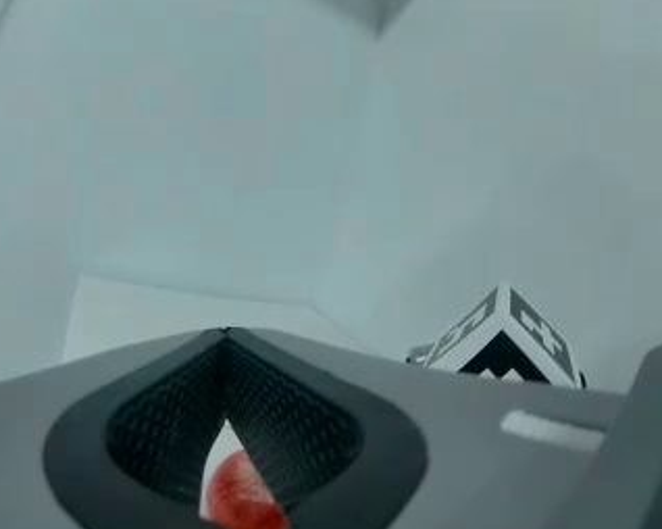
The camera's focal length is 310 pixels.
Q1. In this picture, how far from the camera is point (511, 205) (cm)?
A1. 57.8

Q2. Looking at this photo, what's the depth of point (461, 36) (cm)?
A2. 61.8

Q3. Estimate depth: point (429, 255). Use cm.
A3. 69.1

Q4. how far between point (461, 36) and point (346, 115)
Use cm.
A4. 34.7

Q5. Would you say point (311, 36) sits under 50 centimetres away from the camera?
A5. No.

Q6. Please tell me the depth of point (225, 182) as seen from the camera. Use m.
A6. 0.655

